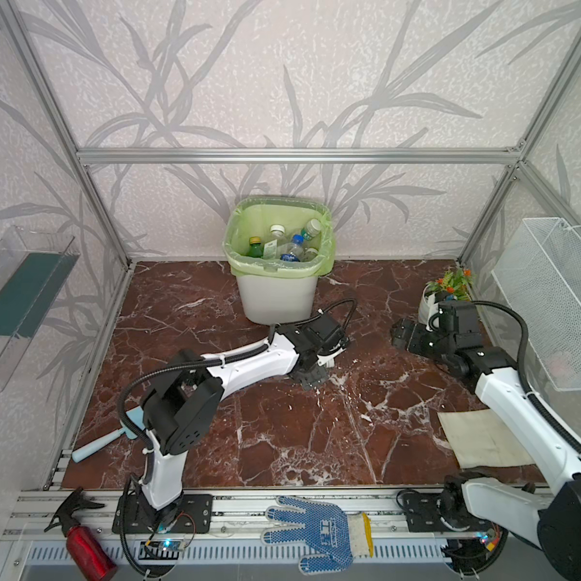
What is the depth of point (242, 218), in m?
0.939
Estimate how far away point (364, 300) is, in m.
1.137
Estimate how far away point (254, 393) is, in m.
0.931
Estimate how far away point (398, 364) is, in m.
0.988
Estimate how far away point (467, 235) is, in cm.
121.0
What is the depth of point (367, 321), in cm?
108.2
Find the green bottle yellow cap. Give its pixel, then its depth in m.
(256, 250), 1.032 m
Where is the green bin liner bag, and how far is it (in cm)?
(248, 217), 96.8 cm
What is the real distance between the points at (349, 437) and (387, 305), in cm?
43.6
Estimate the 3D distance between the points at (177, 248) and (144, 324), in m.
0.308
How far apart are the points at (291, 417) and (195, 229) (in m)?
0.675
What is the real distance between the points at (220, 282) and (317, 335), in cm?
55.2
